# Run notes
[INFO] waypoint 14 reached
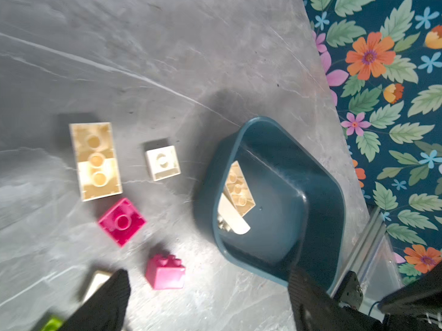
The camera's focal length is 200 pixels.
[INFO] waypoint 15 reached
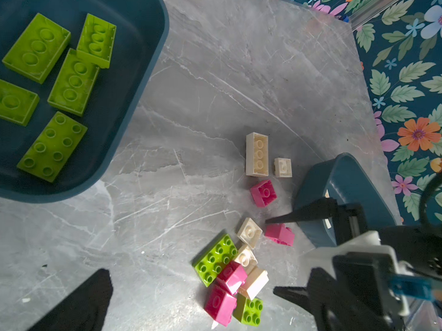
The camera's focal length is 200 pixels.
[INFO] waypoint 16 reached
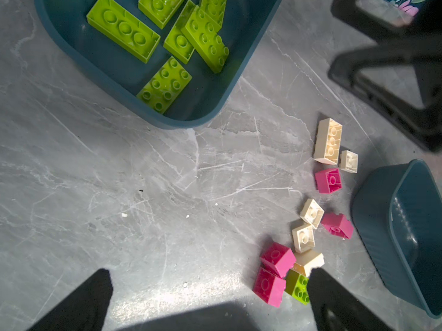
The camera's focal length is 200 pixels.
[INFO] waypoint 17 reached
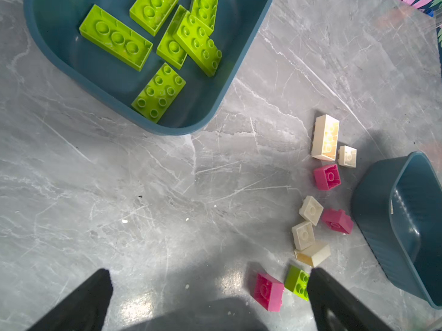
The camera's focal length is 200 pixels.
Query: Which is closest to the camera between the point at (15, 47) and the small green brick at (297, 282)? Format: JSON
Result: {"estimate": "point at (15, 47)"}
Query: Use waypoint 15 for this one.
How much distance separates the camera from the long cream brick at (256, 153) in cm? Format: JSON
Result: {"estimate_cm": 32.7}
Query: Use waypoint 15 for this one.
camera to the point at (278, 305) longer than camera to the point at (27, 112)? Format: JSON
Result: {"estimate": true}
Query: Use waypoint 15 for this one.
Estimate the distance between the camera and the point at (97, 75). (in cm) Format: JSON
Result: {"estimate_cm": 22.7}
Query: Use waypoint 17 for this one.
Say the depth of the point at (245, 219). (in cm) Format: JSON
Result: {"estimate_cm": 27.8}
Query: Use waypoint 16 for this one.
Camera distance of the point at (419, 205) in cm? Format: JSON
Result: {"estimate_cm": 42.2}
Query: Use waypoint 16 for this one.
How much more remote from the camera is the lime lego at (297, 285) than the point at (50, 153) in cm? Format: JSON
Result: {"estimate_cm": 10.0}
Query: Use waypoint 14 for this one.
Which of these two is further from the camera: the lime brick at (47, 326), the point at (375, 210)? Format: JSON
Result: {"estimate": "point at (375, 210)"}
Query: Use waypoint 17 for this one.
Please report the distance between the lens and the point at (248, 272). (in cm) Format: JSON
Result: {"estimate_cm": 27.6}
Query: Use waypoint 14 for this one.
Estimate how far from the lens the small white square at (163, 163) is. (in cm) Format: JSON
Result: {"estimate_cm": 22.3}
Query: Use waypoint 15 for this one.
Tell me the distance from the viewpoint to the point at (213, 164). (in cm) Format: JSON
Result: {"estimate_cm": 30.7}
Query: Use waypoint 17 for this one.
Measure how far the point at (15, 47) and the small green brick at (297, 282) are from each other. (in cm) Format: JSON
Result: {"estimate_cm": 41.0}
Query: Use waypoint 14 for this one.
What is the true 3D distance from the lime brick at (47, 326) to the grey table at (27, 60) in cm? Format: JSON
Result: {"estimate_cm": 21.4}
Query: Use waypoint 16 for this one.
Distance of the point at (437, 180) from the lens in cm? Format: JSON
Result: {"estimate_cm": 54.7}
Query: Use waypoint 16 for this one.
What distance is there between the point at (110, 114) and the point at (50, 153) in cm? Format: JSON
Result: {"estimate_cm": 6.4}
